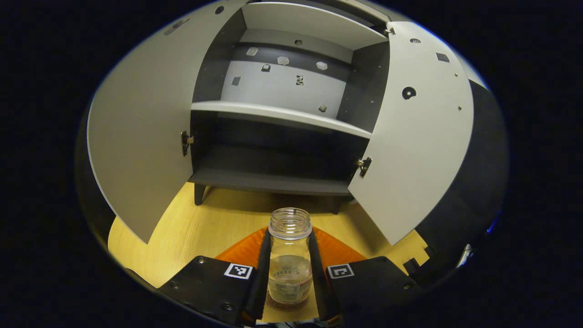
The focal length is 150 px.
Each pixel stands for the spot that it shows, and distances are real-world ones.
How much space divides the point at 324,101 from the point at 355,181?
381 mm

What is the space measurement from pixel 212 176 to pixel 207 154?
0.441ft

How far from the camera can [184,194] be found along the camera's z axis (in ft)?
1.244

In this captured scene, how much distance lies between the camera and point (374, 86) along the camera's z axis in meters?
0.320

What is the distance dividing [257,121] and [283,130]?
10.7cm

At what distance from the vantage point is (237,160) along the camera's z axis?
0.417m

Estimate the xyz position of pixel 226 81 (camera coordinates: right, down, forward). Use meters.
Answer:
(-0.247, -0.368, 0.426)

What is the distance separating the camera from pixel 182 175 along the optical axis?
25.3cm

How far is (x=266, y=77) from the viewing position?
1.460 ft

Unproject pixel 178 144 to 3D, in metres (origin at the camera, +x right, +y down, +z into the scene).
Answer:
(-0.220, -0.049, 0.221)

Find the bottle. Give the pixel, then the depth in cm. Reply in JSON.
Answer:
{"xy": [290, 255], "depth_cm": 11.1}

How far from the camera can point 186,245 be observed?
23.4 cm

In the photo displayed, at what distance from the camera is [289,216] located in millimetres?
138

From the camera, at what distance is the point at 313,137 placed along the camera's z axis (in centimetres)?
56.8

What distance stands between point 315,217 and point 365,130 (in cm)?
33.7

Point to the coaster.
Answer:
(287, 306)

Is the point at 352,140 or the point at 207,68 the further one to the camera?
the point at 352,140

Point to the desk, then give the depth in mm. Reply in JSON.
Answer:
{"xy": [218, 223], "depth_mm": 331}

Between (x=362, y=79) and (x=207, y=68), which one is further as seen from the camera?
(x=362, y=79)

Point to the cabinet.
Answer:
(278, 118)

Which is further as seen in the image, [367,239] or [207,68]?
[367,239]
